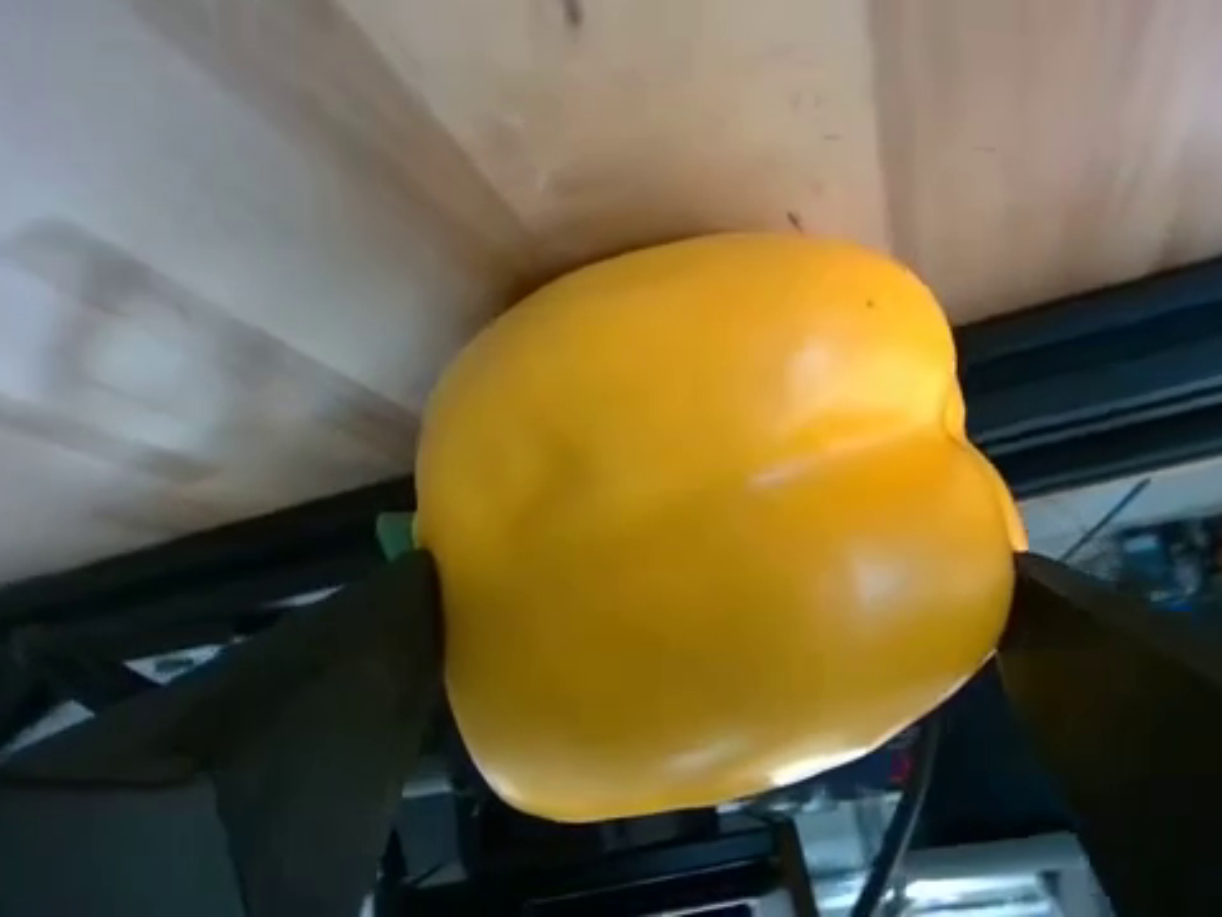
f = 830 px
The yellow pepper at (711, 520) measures 6.4 centimetres across.
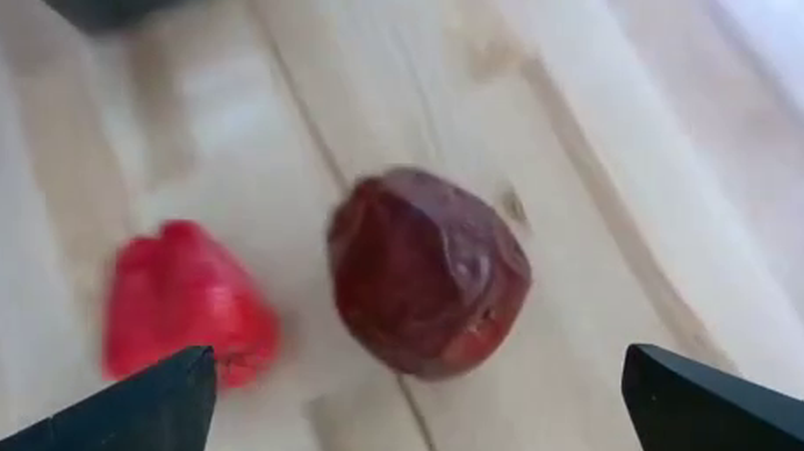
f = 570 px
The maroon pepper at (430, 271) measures 8.0 centimetres across.
